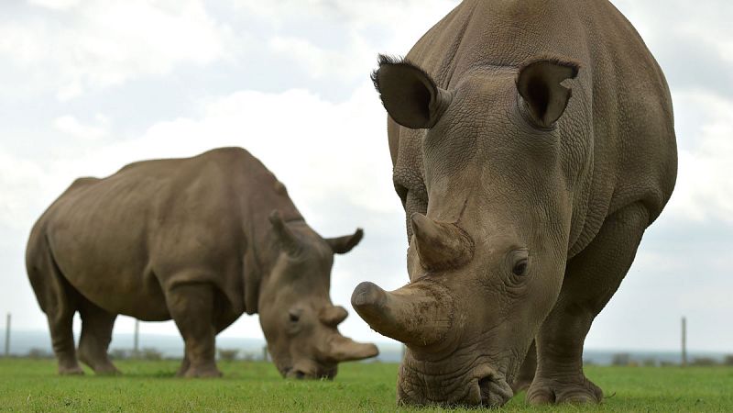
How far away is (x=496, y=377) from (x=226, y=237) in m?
8.38

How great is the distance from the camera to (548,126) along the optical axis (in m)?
6.24

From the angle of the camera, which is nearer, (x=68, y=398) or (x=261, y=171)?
(x=68, y=398)

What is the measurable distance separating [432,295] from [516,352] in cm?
73

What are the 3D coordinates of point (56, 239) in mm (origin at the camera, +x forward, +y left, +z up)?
(15469, 4201, -453)

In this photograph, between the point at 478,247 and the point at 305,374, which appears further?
the point at 305,374

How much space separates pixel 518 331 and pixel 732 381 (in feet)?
24.7

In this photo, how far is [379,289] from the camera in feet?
16.9

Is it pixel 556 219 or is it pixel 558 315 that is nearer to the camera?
pixel 556 219

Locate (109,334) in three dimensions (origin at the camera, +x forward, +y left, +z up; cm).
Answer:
(1597, 359, -179)

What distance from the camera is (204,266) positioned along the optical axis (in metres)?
13.6

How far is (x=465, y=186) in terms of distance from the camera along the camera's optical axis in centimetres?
605

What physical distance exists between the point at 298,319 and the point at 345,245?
1471mm

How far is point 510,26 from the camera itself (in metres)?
7.00

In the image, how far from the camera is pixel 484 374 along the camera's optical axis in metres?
5.71

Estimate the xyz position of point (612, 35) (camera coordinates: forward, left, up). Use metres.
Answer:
(7.81, -1.68, 1.17)

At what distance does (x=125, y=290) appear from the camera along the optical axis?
14.3 m

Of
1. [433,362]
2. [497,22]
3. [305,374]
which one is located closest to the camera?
[433,362]

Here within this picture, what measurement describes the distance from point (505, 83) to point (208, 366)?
8001 mm

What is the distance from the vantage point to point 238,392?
8539 mm

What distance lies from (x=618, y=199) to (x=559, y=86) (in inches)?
63.8

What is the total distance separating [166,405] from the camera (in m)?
6.96

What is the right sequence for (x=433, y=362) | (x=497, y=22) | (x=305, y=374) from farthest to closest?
1. (x=305, y=374)
2. (x=497, y=22)
3. (x=433, y=362)
